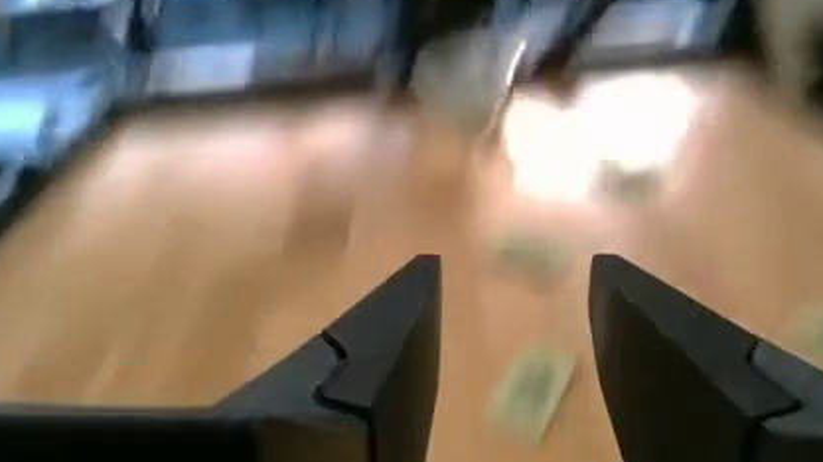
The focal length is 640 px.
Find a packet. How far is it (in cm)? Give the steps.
Location: (531, 391)
Opposite edges: (504, 379), (558, 406)
Size in the image = √((558 − 504)² + (406 − 379)²) = 60 px
Actual size ≈ 3.2 cm
Depth = focal length × actual size ÷ size in the image = 640 × 3.2 ÷ 60 = 34.1 cm
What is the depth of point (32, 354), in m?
0.38
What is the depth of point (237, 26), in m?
2.78
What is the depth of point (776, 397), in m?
0.06
